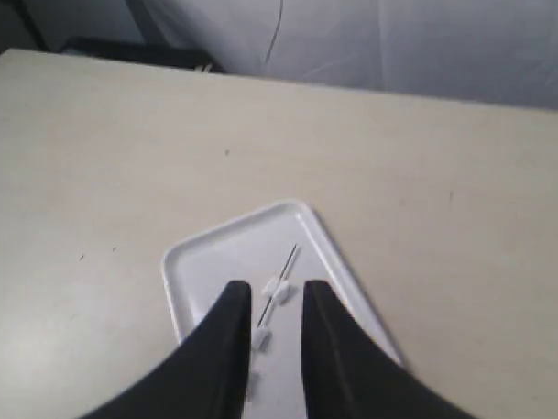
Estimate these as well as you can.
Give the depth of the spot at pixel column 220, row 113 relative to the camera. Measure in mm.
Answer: 719 millimetres
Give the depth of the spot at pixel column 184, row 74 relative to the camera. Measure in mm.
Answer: 809 millimetres
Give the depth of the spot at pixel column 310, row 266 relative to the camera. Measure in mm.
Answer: 508 millimetres
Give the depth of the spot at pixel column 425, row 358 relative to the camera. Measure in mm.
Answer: 429 millimetres
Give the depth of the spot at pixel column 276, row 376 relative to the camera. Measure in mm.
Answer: 441 millimetres
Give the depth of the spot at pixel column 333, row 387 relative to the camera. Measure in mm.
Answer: 74 millimetres
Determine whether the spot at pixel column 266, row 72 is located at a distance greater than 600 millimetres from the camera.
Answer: yes
